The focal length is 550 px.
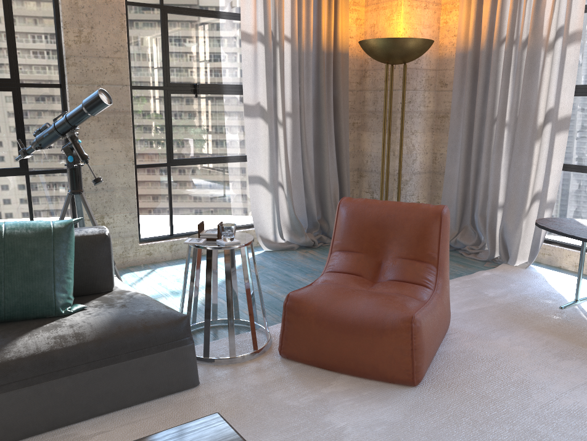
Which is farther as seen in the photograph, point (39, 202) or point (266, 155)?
point (266, 155)

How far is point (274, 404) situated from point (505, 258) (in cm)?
288

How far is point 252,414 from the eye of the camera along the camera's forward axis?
2.36m

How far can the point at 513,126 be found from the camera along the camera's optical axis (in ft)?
14.8

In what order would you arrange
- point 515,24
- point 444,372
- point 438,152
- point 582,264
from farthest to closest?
point 438,152, point 515,24, point 582,264, point 444,372

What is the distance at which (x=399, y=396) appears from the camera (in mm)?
2518

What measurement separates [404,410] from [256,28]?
3.43 metres

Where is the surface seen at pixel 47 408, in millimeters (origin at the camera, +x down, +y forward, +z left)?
(761, 2212, 996)

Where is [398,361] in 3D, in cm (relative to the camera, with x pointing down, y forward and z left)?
(67, 259, -50)

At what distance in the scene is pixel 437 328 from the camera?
111 inches

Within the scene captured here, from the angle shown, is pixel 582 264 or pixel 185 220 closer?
pixel 582 264

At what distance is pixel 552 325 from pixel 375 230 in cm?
126

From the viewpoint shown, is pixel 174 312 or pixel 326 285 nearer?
pixel 174 312

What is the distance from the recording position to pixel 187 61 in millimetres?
4560

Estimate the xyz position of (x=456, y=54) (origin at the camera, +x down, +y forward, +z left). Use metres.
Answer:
(-1.52, 5.00, -1.49)

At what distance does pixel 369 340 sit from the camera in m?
2.63

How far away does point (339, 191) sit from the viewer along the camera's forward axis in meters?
5.36

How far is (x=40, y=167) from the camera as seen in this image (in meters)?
4.07

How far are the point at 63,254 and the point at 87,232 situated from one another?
0.28 meters

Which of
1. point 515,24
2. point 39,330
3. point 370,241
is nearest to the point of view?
point 39,330

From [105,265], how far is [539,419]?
7.10ft

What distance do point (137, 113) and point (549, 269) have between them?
3596mm

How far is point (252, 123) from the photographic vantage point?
4.78 metres
